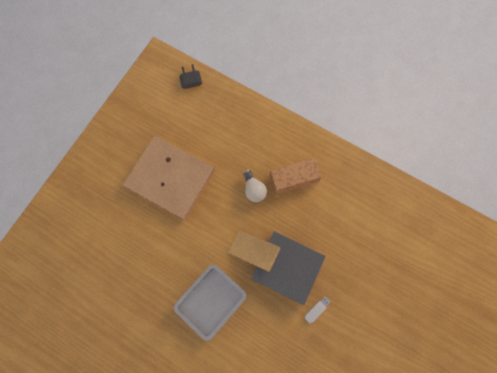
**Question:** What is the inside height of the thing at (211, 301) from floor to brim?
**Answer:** 1.7 cm

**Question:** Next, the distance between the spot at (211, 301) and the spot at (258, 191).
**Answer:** 19.4 cm

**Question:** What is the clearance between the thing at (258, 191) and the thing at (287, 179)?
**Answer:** 1.4 cm

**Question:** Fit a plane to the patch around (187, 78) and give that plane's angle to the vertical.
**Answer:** 89°

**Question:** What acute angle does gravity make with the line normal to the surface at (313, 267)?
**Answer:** 0°

